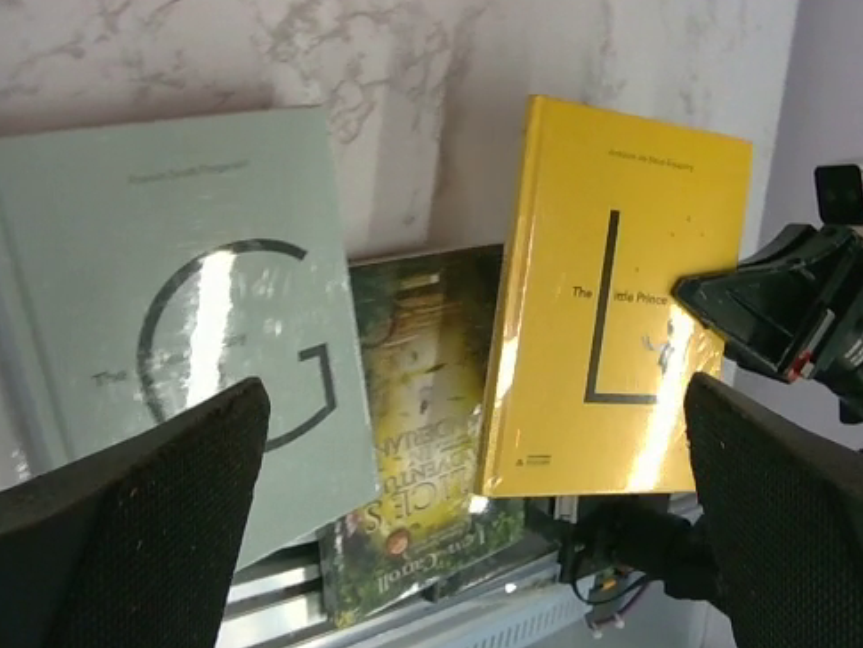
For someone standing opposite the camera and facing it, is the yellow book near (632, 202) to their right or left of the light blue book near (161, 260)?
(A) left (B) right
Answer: (A) left
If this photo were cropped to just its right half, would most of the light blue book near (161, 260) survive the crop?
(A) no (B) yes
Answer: (A) no
